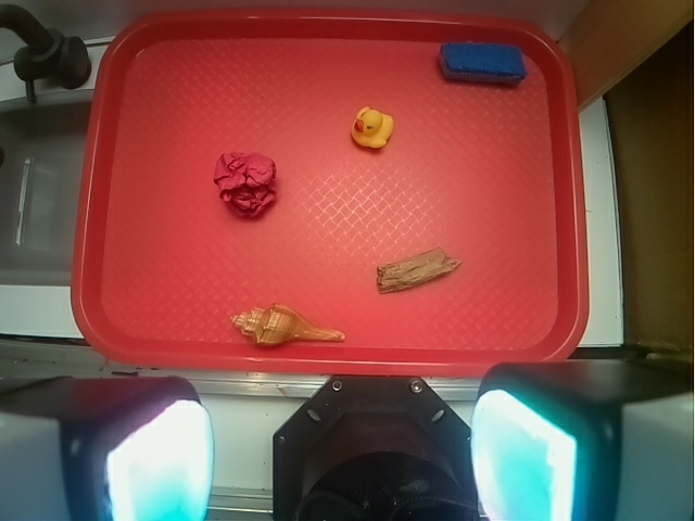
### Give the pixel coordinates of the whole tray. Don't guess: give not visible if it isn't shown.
<109, 326>

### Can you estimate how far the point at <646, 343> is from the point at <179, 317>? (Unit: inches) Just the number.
15.3

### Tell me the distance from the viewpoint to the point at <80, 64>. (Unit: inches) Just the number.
12.3

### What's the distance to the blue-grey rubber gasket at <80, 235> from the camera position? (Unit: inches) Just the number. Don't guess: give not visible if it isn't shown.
not visible

